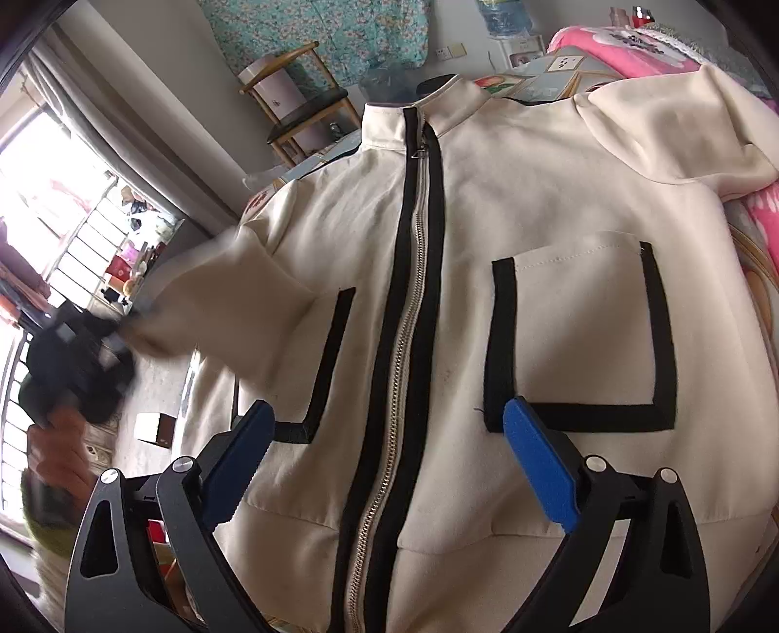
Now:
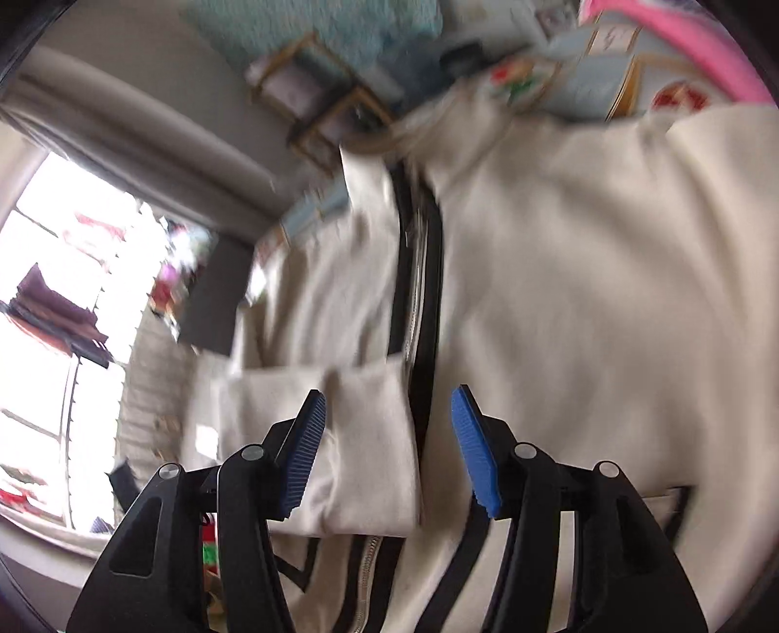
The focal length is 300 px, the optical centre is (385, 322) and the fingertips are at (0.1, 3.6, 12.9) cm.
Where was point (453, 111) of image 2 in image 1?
[452, 86]
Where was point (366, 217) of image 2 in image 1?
[376, 150]
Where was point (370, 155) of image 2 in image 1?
[389, 106]
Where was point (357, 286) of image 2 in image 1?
[369, 187]
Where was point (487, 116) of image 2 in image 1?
[474, 92]
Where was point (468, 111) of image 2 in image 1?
[462, 88]
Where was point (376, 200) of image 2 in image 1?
[388, 135]
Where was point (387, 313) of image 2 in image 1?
[398, 193]
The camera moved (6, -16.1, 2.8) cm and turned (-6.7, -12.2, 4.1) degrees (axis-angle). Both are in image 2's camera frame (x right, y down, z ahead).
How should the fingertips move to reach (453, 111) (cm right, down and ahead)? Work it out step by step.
Same point in image 1: (452, 86)
Lens distortion: too large to triangulate
Depth ~ 19.3 cm
Right of the camera ~ 5.4 cm
Down from the camera ~ -17.0 cm
Offset = (right, down, depth) - fingertips = (5.4, -17.0, 19.3) - (0.1, 3.6, 12.9) = (5.3, -20.6, 6.4) cm
Between the fingers? no
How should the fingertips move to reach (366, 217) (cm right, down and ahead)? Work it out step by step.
Same point in image 1: (376, 150)
Lens distortion: too large to triangulate
Depth ~ 28.9 cm
Right of the camera ~ -1.9 cm
Down from the camera ~ -10.6 cm
Offset = (right, down, depth) - fingertips = (-1.9, -10.6, 28.9) - (0.1, 3.6, 12.9) = (-2.0, -14.2, 16.0) cm
Between the fingers? no
